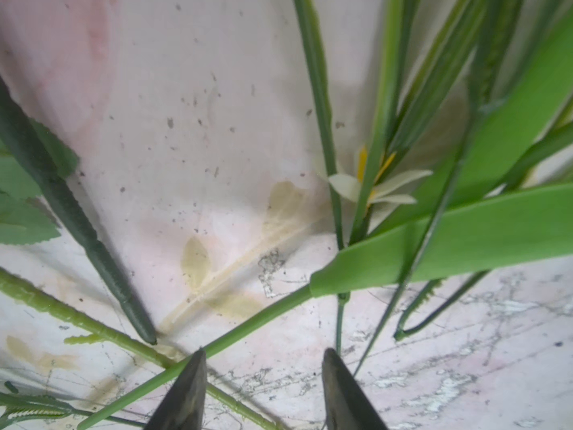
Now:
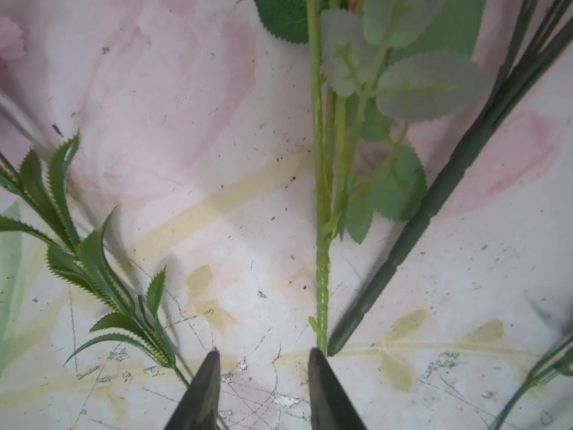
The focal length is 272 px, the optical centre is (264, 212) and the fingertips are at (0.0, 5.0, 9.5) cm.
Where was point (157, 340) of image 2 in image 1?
[48, 401]
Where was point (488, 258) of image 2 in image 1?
[189, 133]
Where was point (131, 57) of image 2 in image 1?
out of view
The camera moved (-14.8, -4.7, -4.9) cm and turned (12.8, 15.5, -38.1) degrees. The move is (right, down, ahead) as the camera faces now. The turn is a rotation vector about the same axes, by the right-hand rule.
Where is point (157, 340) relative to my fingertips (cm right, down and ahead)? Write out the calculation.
In image 1: (48, 401)
Lens distortion: small
Corrected for the turn = (48, 401) rotated by (-12.8, -15.5, 38.1) degrees = (-330, 278)
Parallax in x = -330 - 157 = -487 px
Pixels from centre = -330 - 264 = -594 px
Depth = (focal length × move right - pixels from centre × move ahead) / parallax = (272 × (-14.8) - (-594) × (-4.9)) / (-487) = (-4025.6 - 2910.6) / (-487) = -6936.2 / (-487) = 14.2 cm
Right of the camera ≈ -5.6 cm
Down from the camera ≈ 6.3 cm
Offset = (right, down, depth) - fingertips = (-5.6, 6.3, 14.2) - (0.0, 5.0, 9.5) = (-5.6, 1.3, 4.7) cm
Is that point where the fingertips would close? no
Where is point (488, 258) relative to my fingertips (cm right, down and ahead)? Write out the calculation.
In image 1: (189, 133)
Lens distortion: small
Corrected for the turn = (189, 133) rotated by (-12.8, -15.5, 38.1) degrees = (164, 134)
Parallax in x = 164 - 488 = -324 px
Pixels from centre = 164 - 264 = -100 px
Depth = (focal length × move right - pixels from centre × move ahead) / parallax = (272 × (-14.8) - (-100) × (-4.9)) / (-324) = (-4025.6 - 490) / (-324) = -4515.6 / (-324) = 13.9 cm
Right of the camera ≈ 11.4 cm
Down from the camera ≈ 2.2 cm
Offset = (right, down, depth) - fingertips = (11.4, 2.2, 13.9) - (0.0, 5.0, 9.5) = (11.4, -2.8, 4.4) cm
Is that point where the fingertips would close? no
